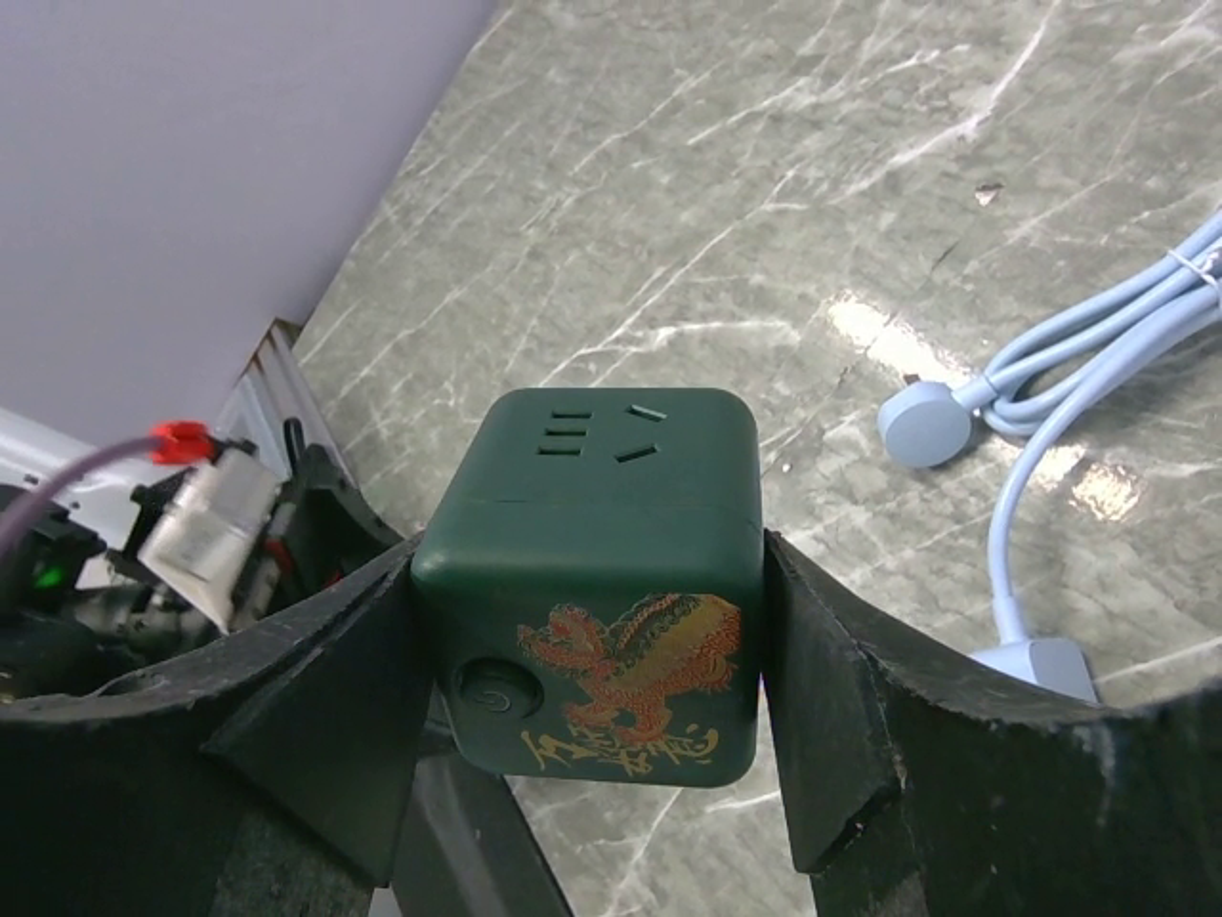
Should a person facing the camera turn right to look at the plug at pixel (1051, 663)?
No.
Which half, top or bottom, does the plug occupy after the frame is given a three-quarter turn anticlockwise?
Bottom.
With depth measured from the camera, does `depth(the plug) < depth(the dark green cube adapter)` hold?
No.
